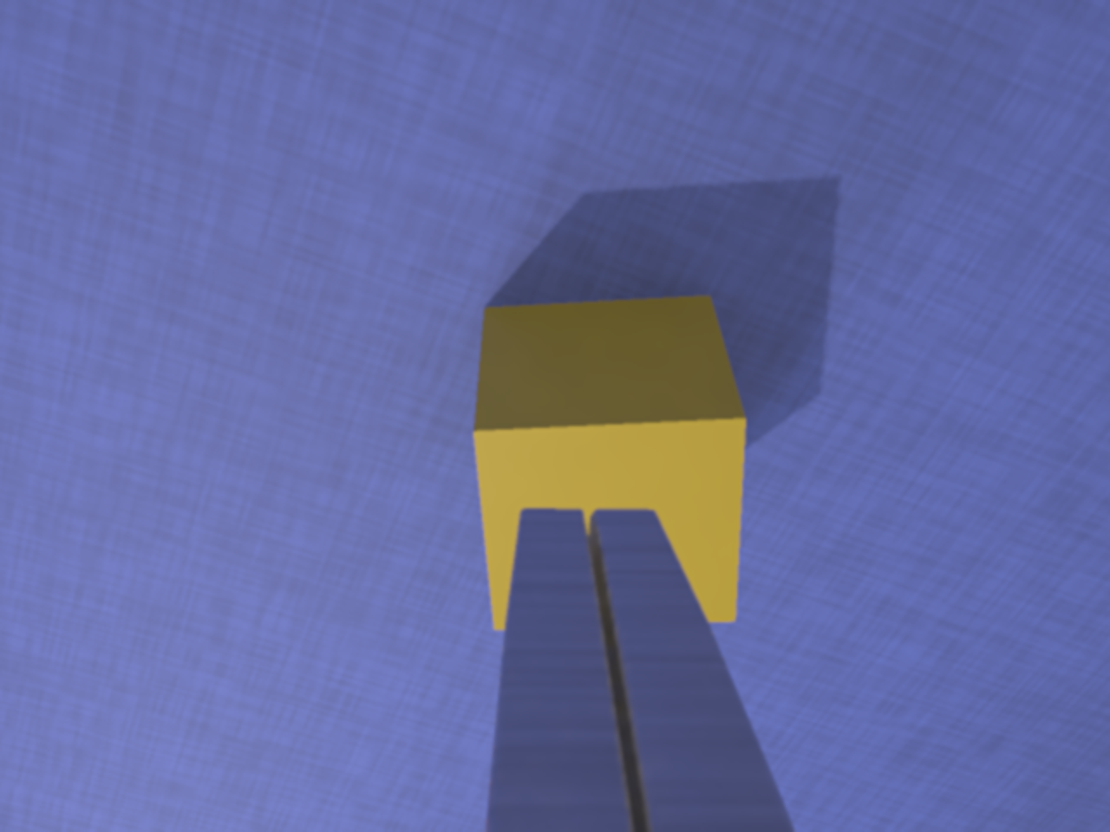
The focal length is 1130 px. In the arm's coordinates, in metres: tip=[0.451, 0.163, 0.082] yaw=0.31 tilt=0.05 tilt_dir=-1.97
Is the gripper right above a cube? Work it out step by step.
Cube: pixel (613, 430)
Going straight down, the gripper lands at: (561, 171)
Error right in the image ≈ 0.008 m
Error up in the image ≈ -0.027 m
Image right, in the arm's axes = (cos(yaw), sin(yaw)) = (cos(0.31), sin(0.31)) = (0.952, 0.305)
Image up, in the arm's axes = (-sin(yaw), cos(yaw)) = (-0.305, 0.952)
Move = error right × image right + error up × image up = 0.008 × (0.952, 0.305) + (-0.027) × (-0.305, 0.952) = (0.016, -0.023) m
New position = tip + move = (0.451, 0.163) + (0.016, -0.023) = (0.467, 0.140) m
Length of the move = √(0.016² + (-0.023)²) = 0.028 m
Lined up (within 0.02 m)? 0.028 ≥ 0.02, so no
